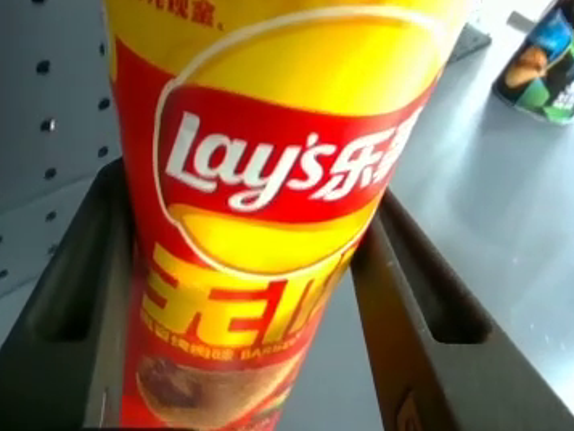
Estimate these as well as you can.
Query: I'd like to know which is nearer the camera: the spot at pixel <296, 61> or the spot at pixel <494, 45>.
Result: Between the spot at pixel <296, 61> and the spot at pixel <494, 45>, the lens is nearest to the spot at pixel <296, 61>.
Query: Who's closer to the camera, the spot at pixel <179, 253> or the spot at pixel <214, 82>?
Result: Checking the spot at pixel <179, 253> against the spot at pixel <214, 82>, the one with less depth is the spot at pixel <214, 82>.
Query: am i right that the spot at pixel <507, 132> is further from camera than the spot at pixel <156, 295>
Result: yep
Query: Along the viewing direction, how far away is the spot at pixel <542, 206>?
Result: The camera sees the spot at pixel <542, 206> at a depth of 0.359 metres.
